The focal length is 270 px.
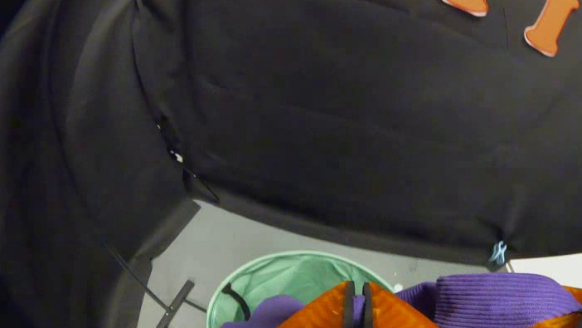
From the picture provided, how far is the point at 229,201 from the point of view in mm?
820

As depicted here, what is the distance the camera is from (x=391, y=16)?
389 millimetres

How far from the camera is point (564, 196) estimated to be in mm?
480

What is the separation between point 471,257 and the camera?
0.695 meters

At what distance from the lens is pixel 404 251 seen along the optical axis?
29.16 inches

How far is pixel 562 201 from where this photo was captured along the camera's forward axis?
0.490m

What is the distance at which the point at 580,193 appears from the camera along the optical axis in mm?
448

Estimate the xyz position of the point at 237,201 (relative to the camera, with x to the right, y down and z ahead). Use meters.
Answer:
(-0.172, 0.129, 0.816)

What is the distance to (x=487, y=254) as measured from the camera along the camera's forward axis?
687 millimetres
